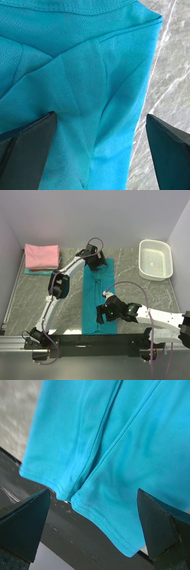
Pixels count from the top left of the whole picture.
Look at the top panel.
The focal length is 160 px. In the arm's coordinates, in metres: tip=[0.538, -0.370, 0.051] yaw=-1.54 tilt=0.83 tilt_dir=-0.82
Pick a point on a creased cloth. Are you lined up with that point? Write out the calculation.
Creased cloth: at (78, 60)
Going straight down, the gripper lands at: (89, 110)
Gap right in the image ≈ -0.007 m
Gap up in the image ≈ 0.050 m
Image right, in the arm's axes = (cos(yaw), sin(yaw)) = (cos(-1.54), sin(-1.54)) = (0.031, -1.000)
Image up, in the arm's axes = (-sin(yaw), cos(yaw)) = (1.000, 0.031)
Move = gap right * image right + gap up * image up = -0.007 * (0.031, -1.000) + 0.050 * (1.000, 0.031) = (0.050, 0.009) m
New position = tip + move = (0.538, -0.370) + (0.050, 0.009) = (0.588, -0.361) m
Distance to move = sqrt(0.050^2 + 0.009^2) = 0.051 m
Lined up (within 0.02 m)? 0.051 >= 0.02, so no
